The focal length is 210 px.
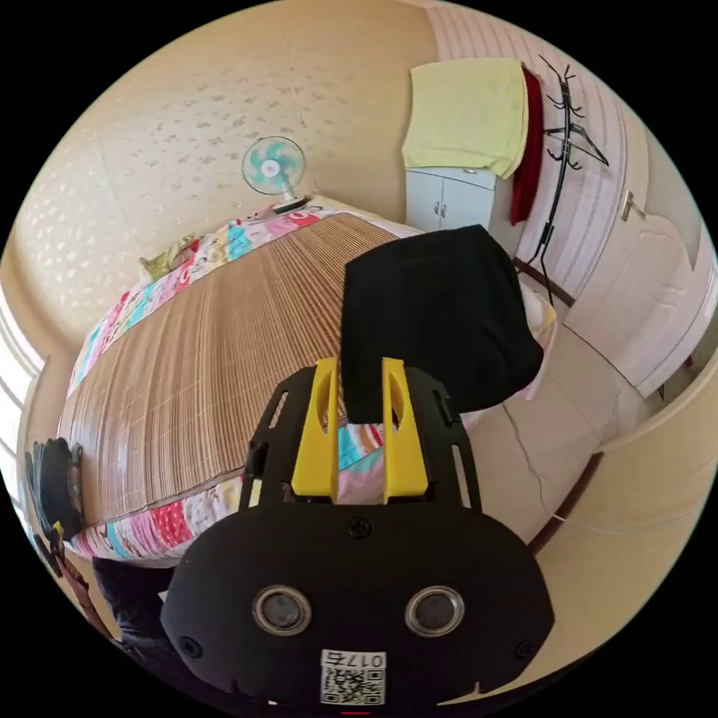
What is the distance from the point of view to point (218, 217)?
3.761ft

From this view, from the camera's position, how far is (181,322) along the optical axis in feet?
1.970

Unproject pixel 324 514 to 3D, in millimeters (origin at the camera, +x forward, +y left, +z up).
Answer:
(48, 10, -39)

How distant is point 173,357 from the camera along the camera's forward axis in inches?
19.74

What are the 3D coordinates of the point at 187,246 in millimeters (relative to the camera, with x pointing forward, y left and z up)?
(1068, 1261, 886)

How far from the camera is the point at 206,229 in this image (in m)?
1.167

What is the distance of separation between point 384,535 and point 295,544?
2.3 cm

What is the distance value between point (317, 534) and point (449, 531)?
3.5 centimetres

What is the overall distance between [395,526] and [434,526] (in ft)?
0.035

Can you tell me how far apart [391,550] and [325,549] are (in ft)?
0.054

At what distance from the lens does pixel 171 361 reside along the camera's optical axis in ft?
1.622

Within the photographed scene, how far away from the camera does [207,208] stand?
1052 millimetres

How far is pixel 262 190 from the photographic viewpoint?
110.7cm

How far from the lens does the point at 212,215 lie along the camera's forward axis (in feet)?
3.665

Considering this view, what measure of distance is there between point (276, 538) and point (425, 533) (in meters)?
0.039

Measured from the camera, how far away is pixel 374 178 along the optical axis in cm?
130.2

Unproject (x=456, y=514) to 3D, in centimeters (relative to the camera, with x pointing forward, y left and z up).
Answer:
(4.6, -2.7, -4.1)
